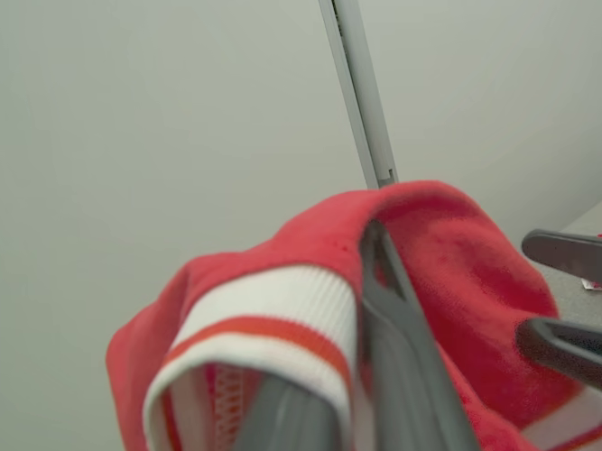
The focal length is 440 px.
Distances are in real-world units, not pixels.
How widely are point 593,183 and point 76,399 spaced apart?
132.4cm

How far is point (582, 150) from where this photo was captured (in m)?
1.141

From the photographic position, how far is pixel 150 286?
626 millimetres

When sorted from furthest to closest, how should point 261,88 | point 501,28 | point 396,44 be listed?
point 501,28
point 396,44
point 261,88

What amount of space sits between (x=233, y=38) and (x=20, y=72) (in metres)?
0.264

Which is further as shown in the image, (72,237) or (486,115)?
(486,115)

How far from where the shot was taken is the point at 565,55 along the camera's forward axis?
1.050 m

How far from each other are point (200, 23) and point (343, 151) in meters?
0.295

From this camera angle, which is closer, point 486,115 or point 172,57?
point 172,57

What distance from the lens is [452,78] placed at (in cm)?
86.0

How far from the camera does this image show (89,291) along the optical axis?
0.593 metres

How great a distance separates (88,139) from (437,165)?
2.009 feet

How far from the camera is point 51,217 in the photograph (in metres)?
0.564

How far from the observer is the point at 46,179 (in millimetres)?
555

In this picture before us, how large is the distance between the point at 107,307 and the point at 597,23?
1.377 metres

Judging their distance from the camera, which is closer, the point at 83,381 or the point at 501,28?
the point at 83,381

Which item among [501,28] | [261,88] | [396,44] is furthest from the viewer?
[501,28]

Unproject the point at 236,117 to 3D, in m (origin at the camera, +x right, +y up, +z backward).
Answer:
(-0.093, 0.158, -0.656)

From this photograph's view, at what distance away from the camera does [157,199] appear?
24.33 inches

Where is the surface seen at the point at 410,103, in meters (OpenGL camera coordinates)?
(0.209, 0.234, -0.813)

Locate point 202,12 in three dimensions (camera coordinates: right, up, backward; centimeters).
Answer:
(-13.4, 29.5, -61.6)

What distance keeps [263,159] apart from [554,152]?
2.691 feet

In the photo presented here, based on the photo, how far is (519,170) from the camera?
1002 millimetres
